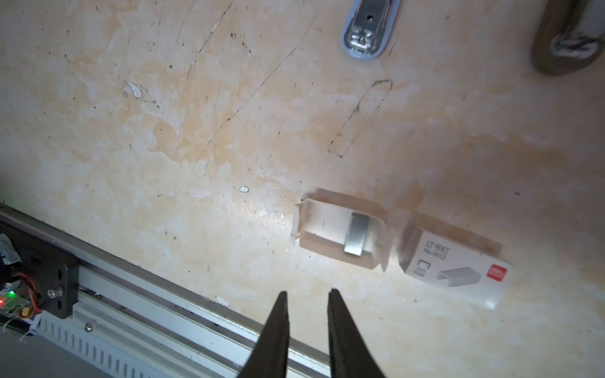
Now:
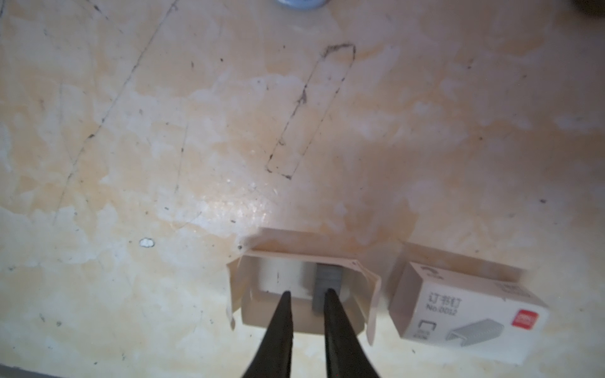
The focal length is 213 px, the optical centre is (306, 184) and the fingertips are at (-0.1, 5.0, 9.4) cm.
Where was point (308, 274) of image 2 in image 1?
[345, 223]
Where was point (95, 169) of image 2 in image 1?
[225, 139]
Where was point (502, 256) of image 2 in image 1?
[487, 231]
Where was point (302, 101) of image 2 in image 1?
[356, 110]
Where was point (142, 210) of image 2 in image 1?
[246, 168]
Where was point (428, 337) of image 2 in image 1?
[424, 275]
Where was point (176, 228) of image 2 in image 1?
[264, 182]
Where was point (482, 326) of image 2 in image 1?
[464, 272]
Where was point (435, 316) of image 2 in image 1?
[430, 258]
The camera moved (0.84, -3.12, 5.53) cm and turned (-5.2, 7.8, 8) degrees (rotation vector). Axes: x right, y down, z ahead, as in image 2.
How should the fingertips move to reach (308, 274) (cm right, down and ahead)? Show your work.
Same point in image 1: (345, 223)
Lens distortion: small
With the camera's turn undone = (345, 223) rotated by (5.2, -7.8, -8) degrees = (319, 199)
Disparity in y = 199 - 274 = -75 px
Pixels from centre = 199 - 184 = 15 px
Depth = (focal length · move down - pixels from centre · move ahead) / disparity = (213 · (-3.12) - 15 · 5.53) / (-75) = (-664.56 - 82.95) / (-75) = -747.51 / (-75) = 10.0 cm
Right of the camera ≈ 0.1 cm
Down from the camera ≈ 3.9 cm
Offset = (right, down, depth) - fingertips = (0.1, 3.9, 10.0) - (-0.1, 5.0, 9.4) = (0.2, -1.1, 0.6) cm
Would the fingertips close on that exact spot? maybe
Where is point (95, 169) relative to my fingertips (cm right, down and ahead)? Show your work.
Same point in image 1: (225, 139)
Lens distortion: small
With the camera's turn undone = (225, 139) rotated by (5.2, -7.8, -8) degrees = (180, 130)
Disparity in x = 180 - 95 = 85 px
Pixels from centre = 180 - 306 = -126 px
Depth = (focal length · move right - pixels from centre · move ahead) / disparity = (213 · 0.84 - (-126) · 5.53) / 85 = (178.92 - (-696.78)) / 85 = 875.7 / 85 = 10.3 cm
Right of the camera = (x - centre x) · depth / focal length = (95 - 306) · 10.3 / 213 = -10.2 cm
Down from the camera = (y - centre y) · depth / focal length = (169 - 184) · 10.3 / 213 = -0.7 cm
Offset = (right, down, depth) - fingertips = (-10.2, -0.7, 10.3) - (-0.1, 5.0, 9.4) = (-10.1, -5.7, 0.9) cm
Would the fingertips close on that exact spot? no
